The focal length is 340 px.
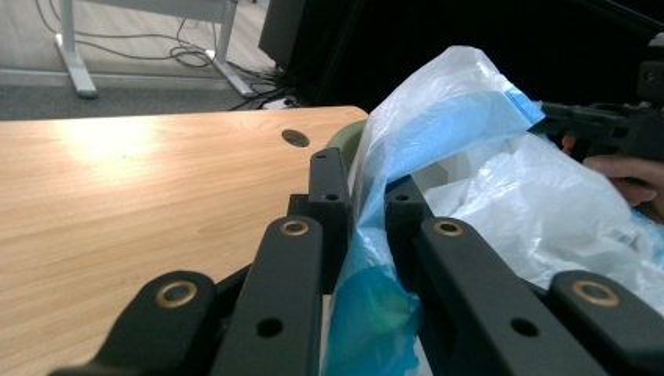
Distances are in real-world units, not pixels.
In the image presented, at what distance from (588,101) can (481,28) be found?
17.70 inches

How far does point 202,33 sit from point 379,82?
1397 mm

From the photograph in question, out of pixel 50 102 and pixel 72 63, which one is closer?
pixel 50 102

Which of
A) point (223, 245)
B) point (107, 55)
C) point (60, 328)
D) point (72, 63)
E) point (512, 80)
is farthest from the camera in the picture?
point (107, 55)

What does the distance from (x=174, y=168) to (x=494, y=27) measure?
4.104 ft

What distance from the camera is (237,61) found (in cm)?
221.6

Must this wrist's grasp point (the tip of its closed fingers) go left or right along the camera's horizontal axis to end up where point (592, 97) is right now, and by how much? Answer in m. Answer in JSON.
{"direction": "right", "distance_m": 0.799}

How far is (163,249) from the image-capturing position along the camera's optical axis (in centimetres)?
32.0

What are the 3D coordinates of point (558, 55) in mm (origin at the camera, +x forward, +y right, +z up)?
(1081, 727, 425)

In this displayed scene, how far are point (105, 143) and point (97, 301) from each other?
0.674 feet

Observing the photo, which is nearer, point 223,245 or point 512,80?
point 223,245

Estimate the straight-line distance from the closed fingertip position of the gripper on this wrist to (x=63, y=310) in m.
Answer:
0.268

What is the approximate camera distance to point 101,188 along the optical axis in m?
0.344

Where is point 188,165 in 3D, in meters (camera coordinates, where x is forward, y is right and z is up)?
(0.419, -0.177, 0.028)

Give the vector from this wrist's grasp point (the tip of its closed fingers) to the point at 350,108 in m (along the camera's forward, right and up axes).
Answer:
(0.636, 0.035, 0.168)

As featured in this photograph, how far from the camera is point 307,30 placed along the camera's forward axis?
171.5cm

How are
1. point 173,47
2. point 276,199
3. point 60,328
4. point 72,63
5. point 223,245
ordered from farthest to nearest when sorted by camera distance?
point 173,47 → point 72,63 → point 276,199 → point 223,245 → point 60,328

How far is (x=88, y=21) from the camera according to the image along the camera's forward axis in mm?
1832

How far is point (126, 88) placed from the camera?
1537mm

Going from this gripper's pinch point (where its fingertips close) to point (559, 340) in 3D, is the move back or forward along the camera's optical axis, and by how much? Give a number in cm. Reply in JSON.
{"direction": "back", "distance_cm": 5.7}

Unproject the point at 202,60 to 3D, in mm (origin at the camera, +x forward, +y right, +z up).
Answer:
(2027, -772, 765)

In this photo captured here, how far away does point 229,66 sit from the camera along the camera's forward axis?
204.4cm

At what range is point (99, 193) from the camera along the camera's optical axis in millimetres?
339

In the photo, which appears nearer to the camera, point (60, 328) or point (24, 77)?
point (60, 328)

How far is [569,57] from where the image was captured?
1061mm

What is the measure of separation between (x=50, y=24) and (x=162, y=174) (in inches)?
75.72

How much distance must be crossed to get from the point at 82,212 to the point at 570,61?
1.306 metres
